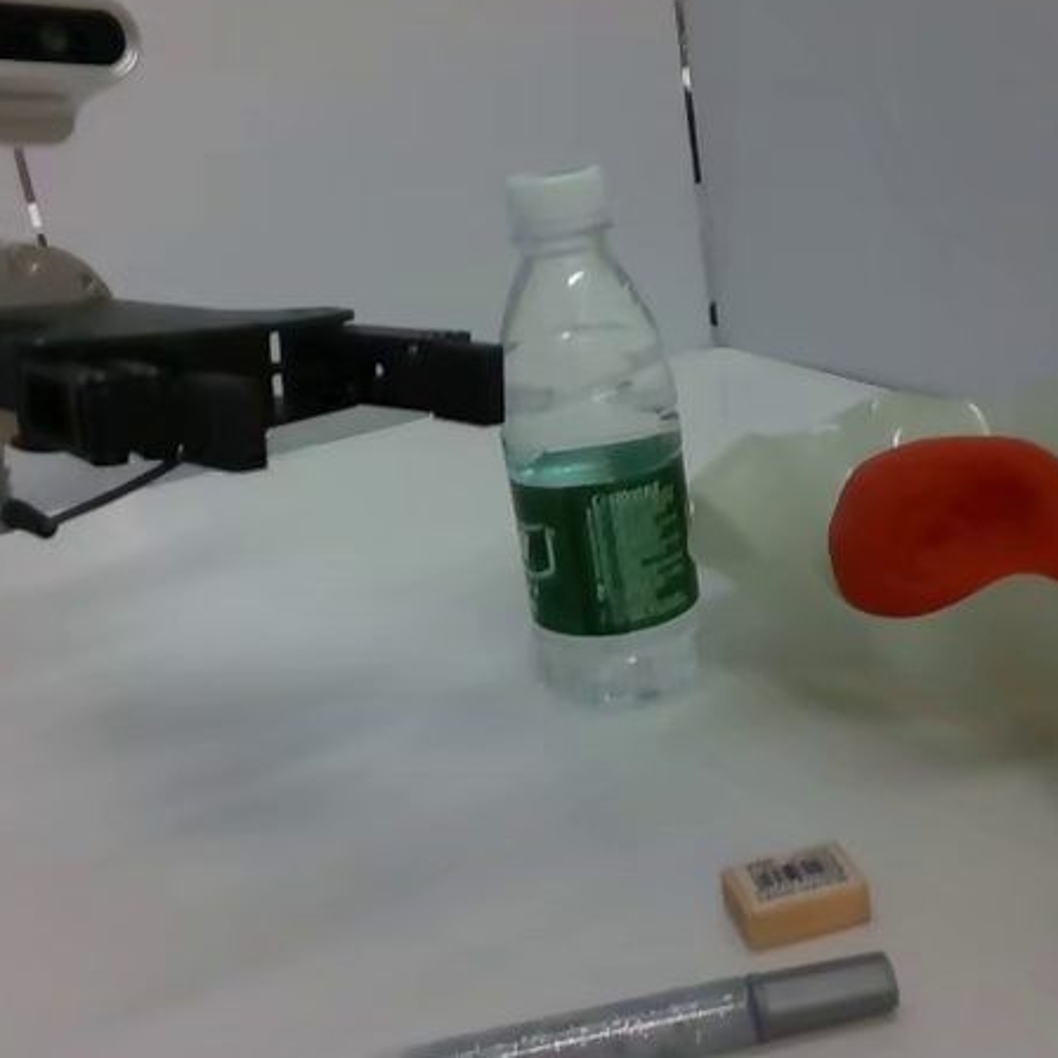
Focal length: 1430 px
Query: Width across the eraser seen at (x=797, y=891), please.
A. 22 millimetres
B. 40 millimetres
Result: A.
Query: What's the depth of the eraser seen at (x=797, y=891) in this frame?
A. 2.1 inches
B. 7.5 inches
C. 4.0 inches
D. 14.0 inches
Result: D.
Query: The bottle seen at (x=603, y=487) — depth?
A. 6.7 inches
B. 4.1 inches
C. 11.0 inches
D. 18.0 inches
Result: D.
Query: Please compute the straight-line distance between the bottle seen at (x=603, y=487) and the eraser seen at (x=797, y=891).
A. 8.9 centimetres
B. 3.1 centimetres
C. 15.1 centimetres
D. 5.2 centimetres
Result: C.
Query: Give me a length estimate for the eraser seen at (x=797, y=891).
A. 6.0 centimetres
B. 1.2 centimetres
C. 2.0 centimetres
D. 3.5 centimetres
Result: D.
